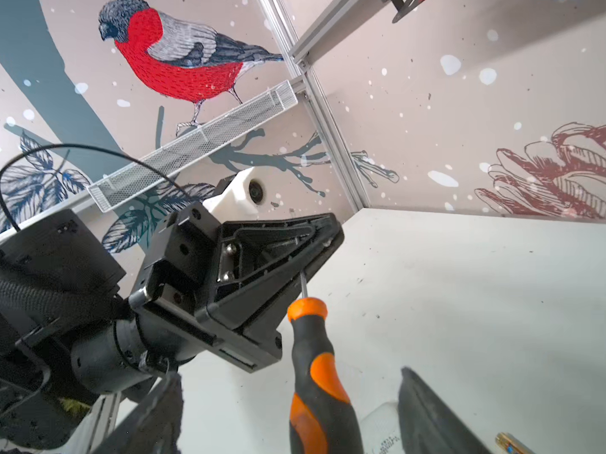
(1) Taking depth into account, what's the distance between pixel column 284, row 270 and the screwdriver near column 315, row 367, in mm? No need to be exact.
Solution: 52
(2) Is the screwdriver near column 315, row 367 nearer to the camera than pixel column 12, row 307, or the other way round?
Solution: screwdriver near column 315, row 367
(3) Camera distance of pixel column 291, row 221, in mm? No need to be exact.
Solution: 176
(4) How far away from the viewer does pixel column 284, row 270 sit, in mm? No need to be exact.
Solution: 154
(5) What's nearer the camera in this picture, pixel column 401, row 403 or pixel column 522, row 277?
Solution: pixel column 401, row 403
(6) So how far away from us is pixel column 448, row 243 in this picture, in mm? No need to be exact.
Solution: 491
(7) Tell me the distance from the viewpoint to pixel column 487, row 297. I need it in mm. No need to be exact.
Solution: 364
